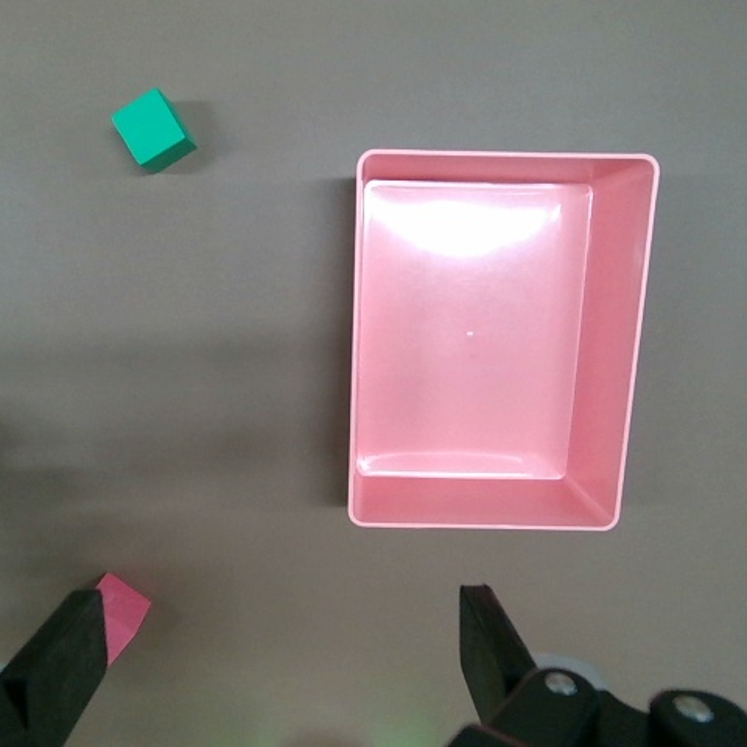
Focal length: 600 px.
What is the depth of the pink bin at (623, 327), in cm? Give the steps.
True size ≈ 25.4 cm
Edges: (354, 337), (637, 345)
Size in the image = √((637 − 354)² + (345 − 337)²) = 283 px
Depth = focal length × true size ÷ size in the image = 600 × 25.4 ÷ 283 = 53.9 cm
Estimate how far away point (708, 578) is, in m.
0.648
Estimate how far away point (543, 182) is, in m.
0.563
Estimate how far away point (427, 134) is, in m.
0.563
